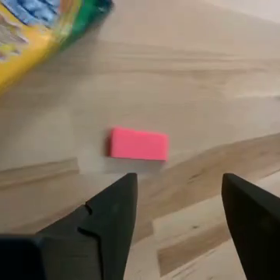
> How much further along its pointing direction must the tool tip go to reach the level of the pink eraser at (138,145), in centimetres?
roughly 8.4cm
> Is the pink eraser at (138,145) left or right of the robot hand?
left
